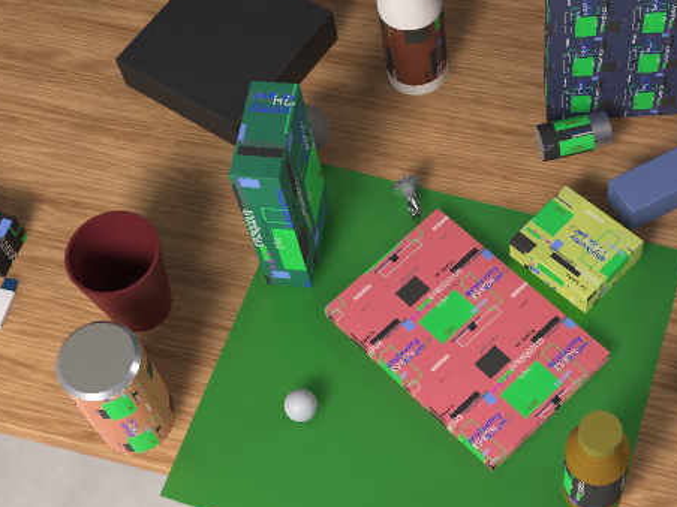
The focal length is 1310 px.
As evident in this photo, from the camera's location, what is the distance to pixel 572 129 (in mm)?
1133

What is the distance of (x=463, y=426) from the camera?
1.034 m

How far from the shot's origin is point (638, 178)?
110.0 cm

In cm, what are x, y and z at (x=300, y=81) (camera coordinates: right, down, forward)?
(-3.6, -16.2, 123.0)

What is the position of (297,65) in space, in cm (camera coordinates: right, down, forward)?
(-3.8, -17.4, 121.0)

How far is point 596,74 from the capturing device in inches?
43.90

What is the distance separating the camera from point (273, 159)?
38.59 inches

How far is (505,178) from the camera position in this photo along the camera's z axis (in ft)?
3.790

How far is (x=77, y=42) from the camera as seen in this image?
129.0cm

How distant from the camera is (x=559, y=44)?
3.544ft

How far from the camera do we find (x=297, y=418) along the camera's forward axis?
1049mm

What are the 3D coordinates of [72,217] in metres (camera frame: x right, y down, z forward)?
(-0.242, -0.033, 1.192)
